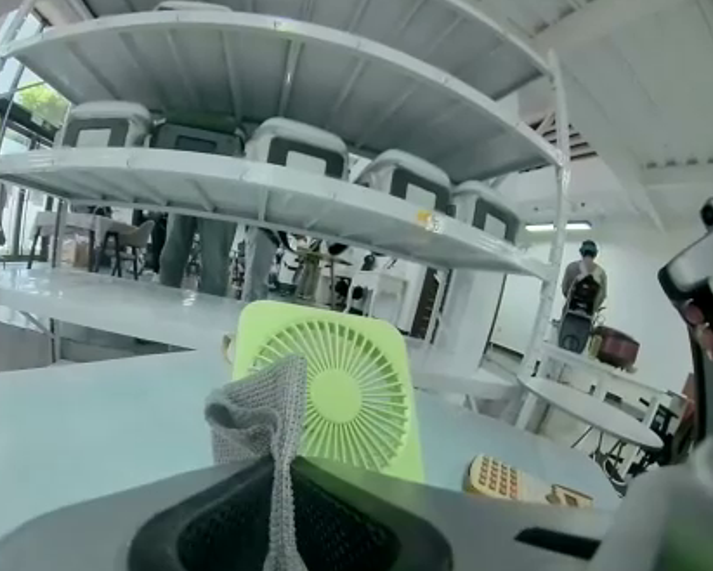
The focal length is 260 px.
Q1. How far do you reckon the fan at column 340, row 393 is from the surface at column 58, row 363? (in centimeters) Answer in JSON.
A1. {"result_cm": 159.5}

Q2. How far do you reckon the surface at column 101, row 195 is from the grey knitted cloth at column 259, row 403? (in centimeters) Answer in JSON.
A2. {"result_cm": 126.3}

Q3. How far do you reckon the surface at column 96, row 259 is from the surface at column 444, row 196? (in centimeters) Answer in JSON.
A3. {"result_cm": 243.4}

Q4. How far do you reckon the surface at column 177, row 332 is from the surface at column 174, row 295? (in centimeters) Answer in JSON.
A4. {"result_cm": 42.0}

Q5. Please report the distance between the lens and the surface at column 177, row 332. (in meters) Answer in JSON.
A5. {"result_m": 0.488}

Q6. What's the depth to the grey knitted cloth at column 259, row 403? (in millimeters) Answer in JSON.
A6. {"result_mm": 101}

